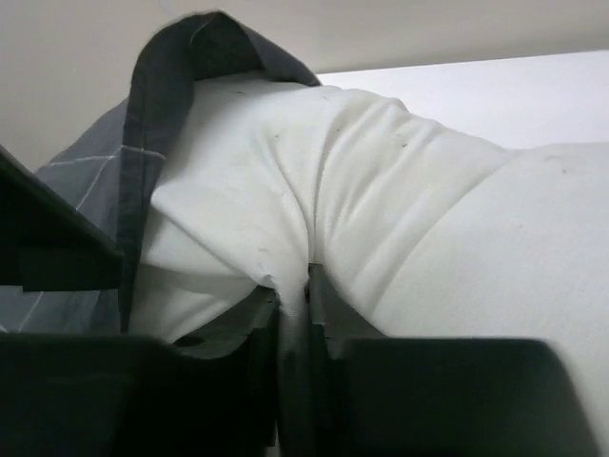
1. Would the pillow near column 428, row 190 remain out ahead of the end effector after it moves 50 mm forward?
no
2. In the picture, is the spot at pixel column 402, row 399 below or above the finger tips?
below
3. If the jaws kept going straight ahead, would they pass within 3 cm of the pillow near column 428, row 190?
no
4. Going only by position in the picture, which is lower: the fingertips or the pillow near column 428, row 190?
the fingertips
